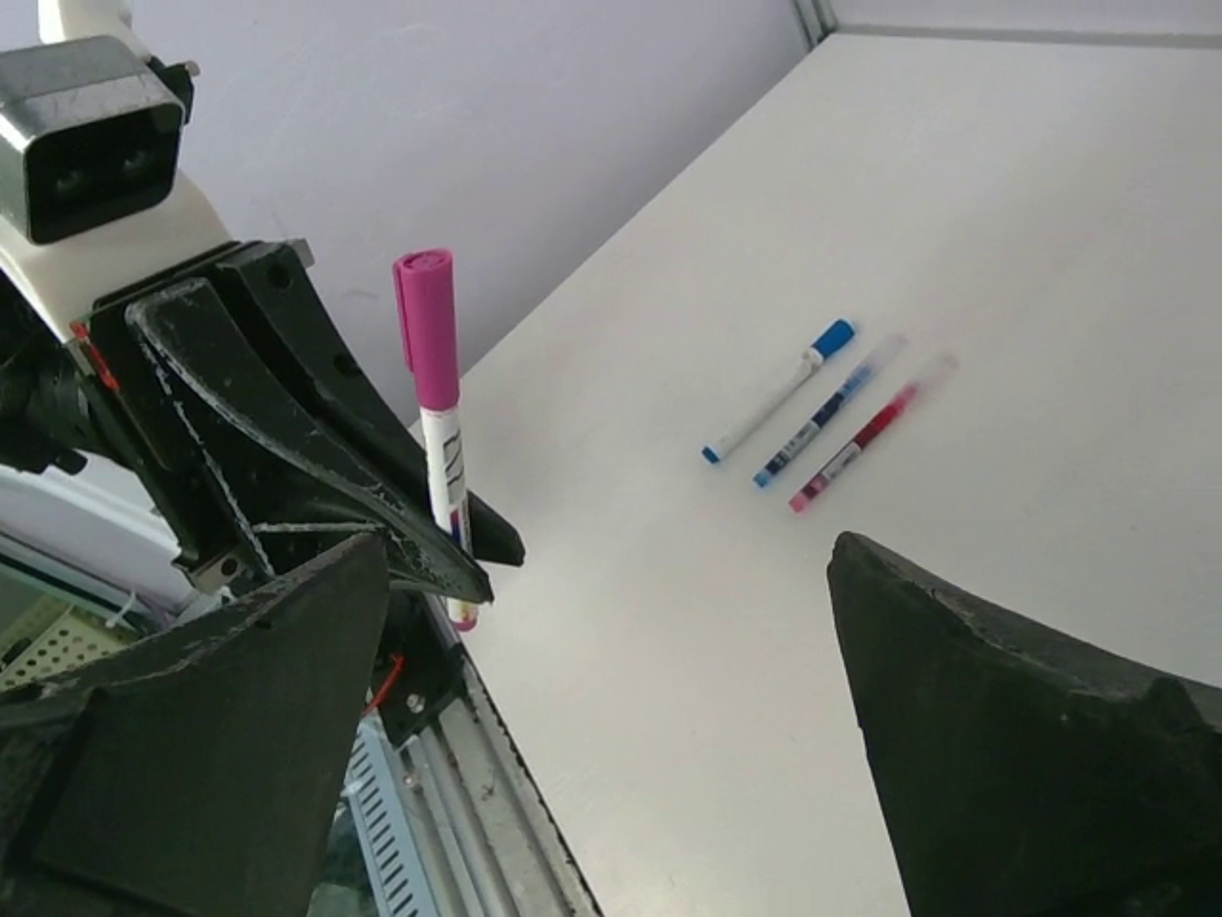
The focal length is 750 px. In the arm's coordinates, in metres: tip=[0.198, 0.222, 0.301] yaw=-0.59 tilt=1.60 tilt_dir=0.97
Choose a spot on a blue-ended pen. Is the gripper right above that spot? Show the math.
Blue-ended pen: pixel (892, 342)
Spot straight below the gripper: (940, 848)
Offset right in the image ≈ 0.055 m, ignoring height (the point only appears left of the landing spot because of the viewpoint)
Offset up in the image ≈ 0.322 m
Image right, in the arm's axes = (cos(yaw), sin(yaw)) = (cos(-0.59), sin(-0.59)) = (0.831, -0.556)
Image up, in the arm's axes = (-sin(yaw), cos(yaw)) = (0.556, 0.831)
Move = offset right * image right + offset up * image up = 0.055 * (0.831, -0.556) + 0.322 * (0.556, 0.831) = (0.225, 0.237) m
Goal = tip + move = (0.198, 0.222) + (0.225, 0.237) = (0.423, 0.459) m
Distance to move = sqrt(0.225^2 + 0.237^2) = 0.327 m
Lined up (within 0.02 m)? 0.327 >= 0.02, so no
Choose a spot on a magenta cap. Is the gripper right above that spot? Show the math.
Magenta cap: pixel (426, 272)
Spot straight below the gripper: (940, 848)
Offset right in the image ≈ -0.019 m
Offset up in the image ≈ 0.052 m
Image right, in the arm's axes = (cos(yaw), sin(yaw)) = (cos(-0.59), sin(-0.59)) = (0.831, -0.556)
Image up, in the arm's axes = (-sin(yaw), cos(yaw)) = (0.556, 0.831)
Move = offset right * image right + offset up * image up = -0.019 * (0.831, -0.556) + 0.052 * (0.556, 0.831) = (0.013, 0.054) m
Goal = tip + move = (0.198, 0.222) + (0.013, 0.054) = (0.211, 0.276) m
Distance to move = sqrt(0.013^2 + 0.054^2) = 0.056 m
Lined up (within 0.02 m)? 0.056 >= 0.02, so no
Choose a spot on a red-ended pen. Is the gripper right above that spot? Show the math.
Red-ended pen: pixel (930, 377)
Spot straight below the gripper: (940, 848)
Offset right in the image ≈ 0.070 m
Offset up in the image ≈ 0.279 m
Image right, in the arm's axes = (cos(yaw), sin(yaw)) = (cos(-0.59), sin(-0.59)) = (0.831, -0.556)
Image up, in the arm's axes = (-sin(yaw), cos(yaw)) = (0.556, 0.831)
Move = offset right * image right + offset up * image up = 0.070 * (0.831, -0.556) + 0.279 * (0.556, 0.831) = (0.213, 0.193) m
Goal = tip + move = (0.198, 0.222) + (0.213, 0.193) = (0.411, 0.415) m
Distance to move = sqrt(0.213^2 + 0.193^2) = 0.287 m
Lined up (within 0.02 m)? 0.287 >= 0.02, so no
